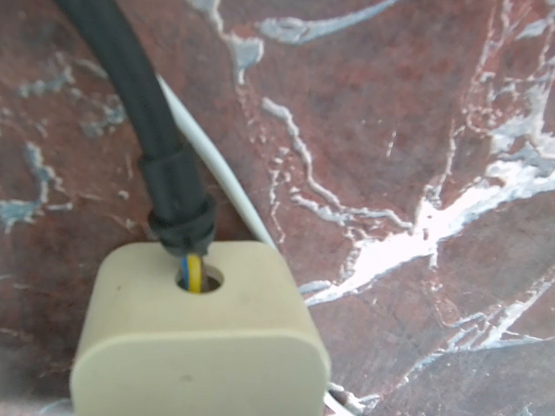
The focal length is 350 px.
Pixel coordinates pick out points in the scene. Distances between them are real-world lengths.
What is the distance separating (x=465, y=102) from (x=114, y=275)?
10.0 centimetres

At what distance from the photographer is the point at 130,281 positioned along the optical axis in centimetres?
6.4

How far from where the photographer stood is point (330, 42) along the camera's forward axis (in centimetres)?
8.2

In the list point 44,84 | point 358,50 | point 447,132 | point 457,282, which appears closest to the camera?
point 44,84

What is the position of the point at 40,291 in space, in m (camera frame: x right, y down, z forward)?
(-0.054, 0.018, 0.069)

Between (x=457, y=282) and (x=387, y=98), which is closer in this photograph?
(x=387, y=98)

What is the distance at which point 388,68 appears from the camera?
0.092m

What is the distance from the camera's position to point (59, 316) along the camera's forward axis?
0.240 ft

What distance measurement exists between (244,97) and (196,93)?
1.1cm

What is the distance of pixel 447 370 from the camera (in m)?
0.164

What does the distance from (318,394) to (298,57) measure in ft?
0.210

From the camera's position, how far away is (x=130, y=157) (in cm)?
6.9

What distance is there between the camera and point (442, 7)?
0.093m

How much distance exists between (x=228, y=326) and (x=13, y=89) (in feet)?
0.182

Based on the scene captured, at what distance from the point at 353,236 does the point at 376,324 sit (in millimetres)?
39

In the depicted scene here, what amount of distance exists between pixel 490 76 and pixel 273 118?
0.063 meters

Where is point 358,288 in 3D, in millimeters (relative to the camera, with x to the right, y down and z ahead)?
(24, 24, 118)

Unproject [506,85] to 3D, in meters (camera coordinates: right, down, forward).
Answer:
(0.060, -0.031, 0.113)

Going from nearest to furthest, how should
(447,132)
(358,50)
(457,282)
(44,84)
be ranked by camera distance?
(44,84), (358,50), (447,132), (457,282)

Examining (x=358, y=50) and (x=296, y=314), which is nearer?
(x=296, y=314)

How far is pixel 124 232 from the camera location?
74 millimetres

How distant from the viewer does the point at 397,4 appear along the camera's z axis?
87mm

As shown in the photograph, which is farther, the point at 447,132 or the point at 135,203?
the point at 447,132
